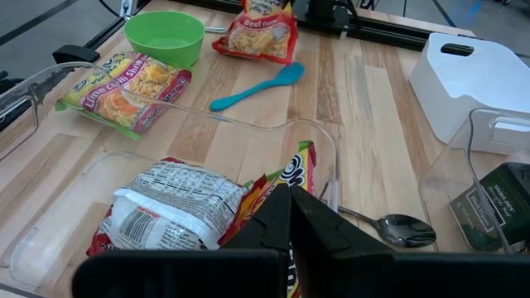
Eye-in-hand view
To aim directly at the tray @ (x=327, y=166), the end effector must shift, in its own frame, down.
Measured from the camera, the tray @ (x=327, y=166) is 13.2 in away.
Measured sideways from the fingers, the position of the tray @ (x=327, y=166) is 2.6 in right.
